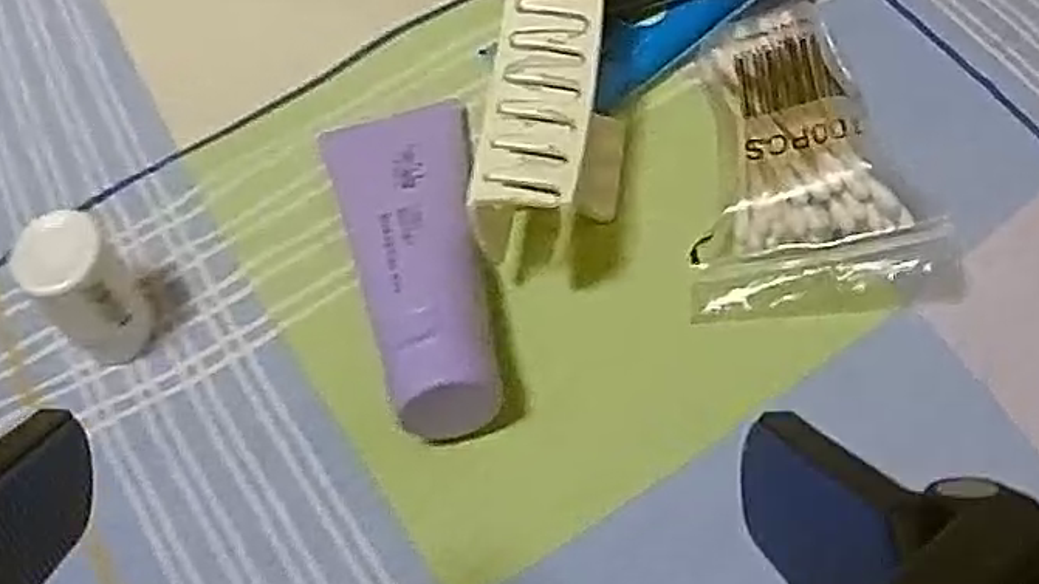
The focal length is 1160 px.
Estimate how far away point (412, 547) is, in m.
0.281
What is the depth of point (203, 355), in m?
0.322
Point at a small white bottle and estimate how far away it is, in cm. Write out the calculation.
Position in the image: (67, 265)
Endpoints: (48, 318), (121, 258)
Span in the image = √((121 - 48)² + (318 - 258)²) = 94 px
True span ≈ 2.6 cm
Distance = focal length · true span / span in the image = 1160 · 2.6 / 94 = 32.1 cm
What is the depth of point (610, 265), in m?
0.320
